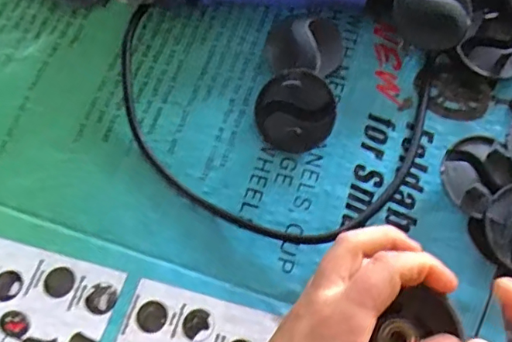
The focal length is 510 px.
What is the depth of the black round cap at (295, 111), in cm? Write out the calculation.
Endpoints: (295, 68), (295, 153)
Physical size ≈ 5.9 cm
Apparent size = 153 - 68 = 85 px
Depth = focal length * physical size / apparent size = 510 * 5.9 / 85 = 35.4 cm
